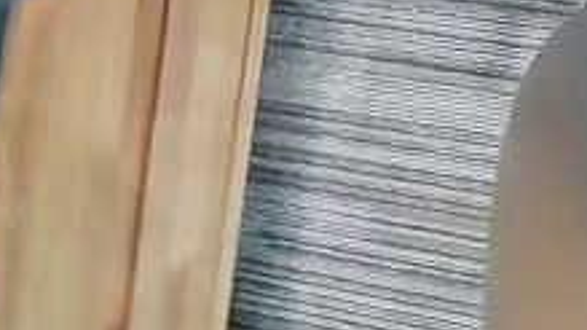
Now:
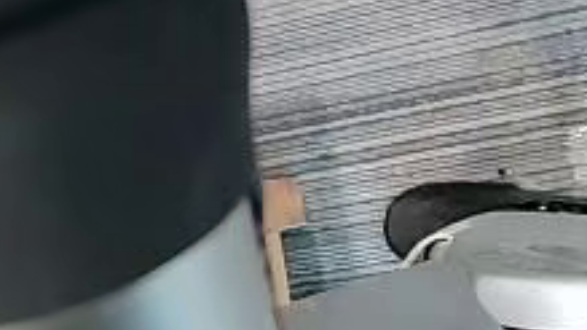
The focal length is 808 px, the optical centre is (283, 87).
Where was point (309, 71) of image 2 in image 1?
out of view
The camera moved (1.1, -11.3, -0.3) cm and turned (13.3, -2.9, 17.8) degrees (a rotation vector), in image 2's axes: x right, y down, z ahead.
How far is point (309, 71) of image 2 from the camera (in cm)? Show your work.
In image 1: out of view, so can't triangulate
Estimated depth: about 69.0 cm
